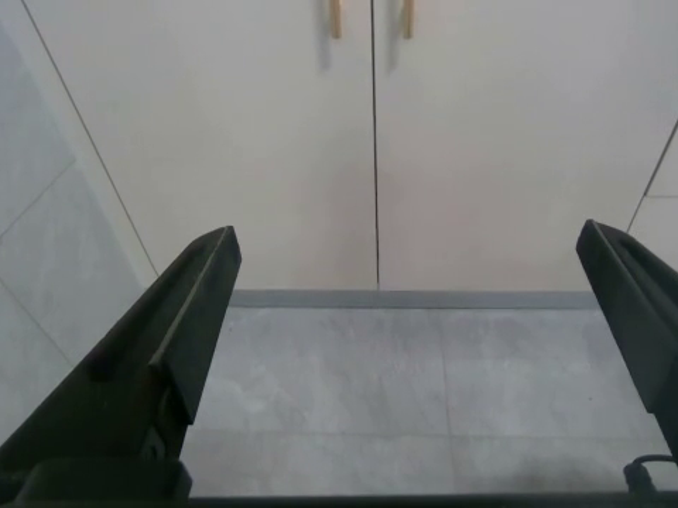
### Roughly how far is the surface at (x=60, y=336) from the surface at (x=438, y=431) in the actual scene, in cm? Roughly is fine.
About 60cm.

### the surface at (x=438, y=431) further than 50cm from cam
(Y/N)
Y

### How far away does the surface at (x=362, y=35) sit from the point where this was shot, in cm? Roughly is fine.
Around 54cm.

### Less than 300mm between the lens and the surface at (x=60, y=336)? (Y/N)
N

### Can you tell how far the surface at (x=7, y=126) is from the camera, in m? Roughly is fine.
The camera is 0.58m from the surface at (x=7, y=126).

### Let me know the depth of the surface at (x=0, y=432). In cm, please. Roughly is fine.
Approximately 57cm.

